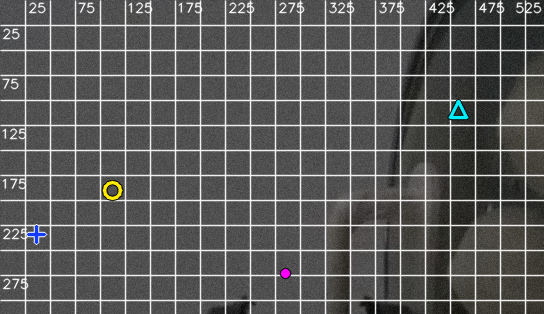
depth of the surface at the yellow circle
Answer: 0.495m.
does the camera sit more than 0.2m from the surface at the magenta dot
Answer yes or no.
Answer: Yes.
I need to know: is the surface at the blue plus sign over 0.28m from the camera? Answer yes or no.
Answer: Yes.
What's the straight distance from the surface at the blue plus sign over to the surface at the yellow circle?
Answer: 0.088m.
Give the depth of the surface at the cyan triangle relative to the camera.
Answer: 0.286m.
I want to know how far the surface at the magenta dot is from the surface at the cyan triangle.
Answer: 0.274m.
